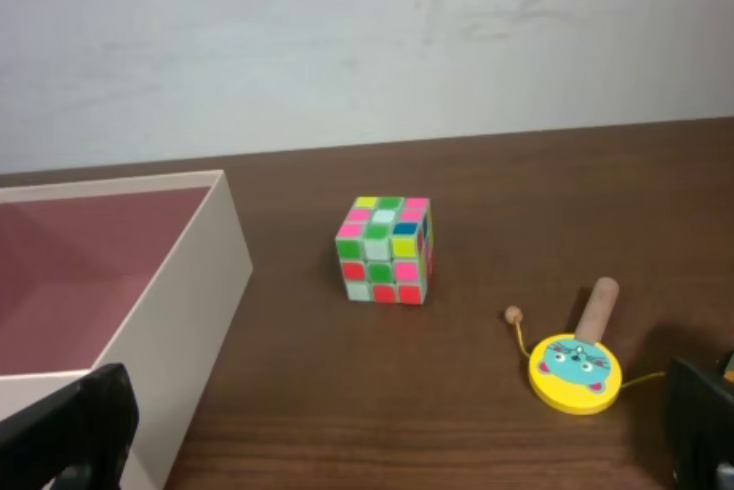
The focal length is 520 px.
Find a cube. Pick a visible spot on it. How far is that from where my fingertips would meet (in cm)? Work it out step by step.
Where the fingertips would meet: at (382, 392), depth: about 9.5 cm
Cube: at (386, 237), depth: about 35.0 cm
Forward = object depth - fingertip depth = 35.0 - 9.5 = 25.5 cm
Right of the fingertips: about 0.2 cm
Down from the fingertips: about -1.0 cm
Straight-line distance = sqrt(forward^2 + right^2 + down^2) = sqrt(25.5^2 + 0.2^2 + (-1.0)^2) = 25.5 cm
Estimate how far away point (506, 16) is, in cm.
55.2
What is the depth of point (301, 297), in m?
0.392
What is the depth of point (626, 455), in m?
0.257
